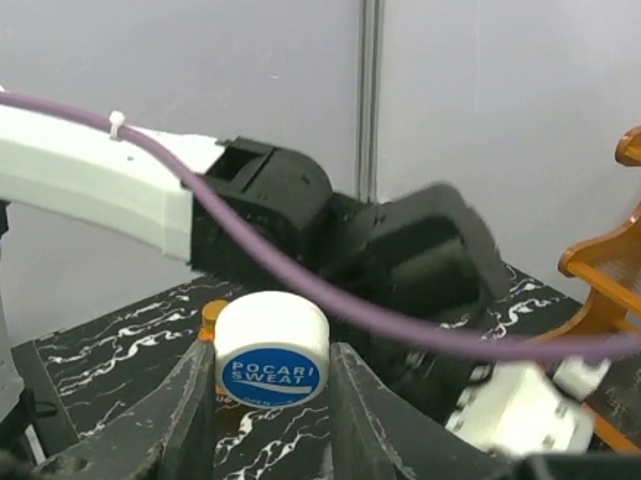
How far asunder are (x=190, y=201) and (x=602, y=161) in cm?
65.9

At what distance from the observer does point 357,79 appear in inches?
42.00

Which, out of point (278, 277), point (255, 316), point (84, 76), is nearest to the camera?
point (255, 316)

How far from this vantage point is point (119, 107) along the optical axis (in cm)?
82.2

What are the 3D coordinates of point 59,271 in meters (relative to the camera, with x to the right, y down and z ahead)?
(-0.406, 0.048, 0.862)

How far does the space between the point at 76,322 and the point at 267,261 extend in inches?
29.66

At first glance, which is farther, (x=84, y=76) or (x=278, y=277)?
(x=84, y=76)

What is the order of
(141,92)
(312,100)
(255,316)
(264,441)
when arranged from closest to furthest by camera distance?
(255,316) < (264,441) < (141,92) < (312,100)

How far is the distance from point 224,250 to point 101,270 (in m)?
0.683

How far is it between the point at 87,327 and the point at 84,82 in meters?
0.354

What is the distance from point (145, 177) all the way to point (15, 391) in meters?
0.363

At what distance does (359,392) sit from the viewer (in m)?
0.105

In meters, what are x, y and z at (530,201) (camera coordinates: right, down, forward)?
(0.317, -0.058, 0.895)

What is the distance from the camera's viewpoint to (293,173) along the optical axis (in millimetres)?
320

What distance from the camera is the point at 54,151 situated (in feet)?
1.011

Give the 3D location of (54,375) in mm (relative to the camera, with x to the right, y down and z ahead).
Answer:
(-365, 186, 753)

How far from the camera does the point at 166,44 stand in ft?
2.714

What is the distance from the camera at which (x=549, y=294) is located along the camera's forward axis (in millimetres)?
899

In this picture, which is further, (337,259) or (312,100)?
(312,100)

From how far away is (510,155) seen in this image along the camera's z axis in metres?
0.898

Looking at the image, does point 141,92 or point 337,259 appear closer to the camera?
point 337,259

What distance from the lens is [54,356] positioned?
2.576 ft

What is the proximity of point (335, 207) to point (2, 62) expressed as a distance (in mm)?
594
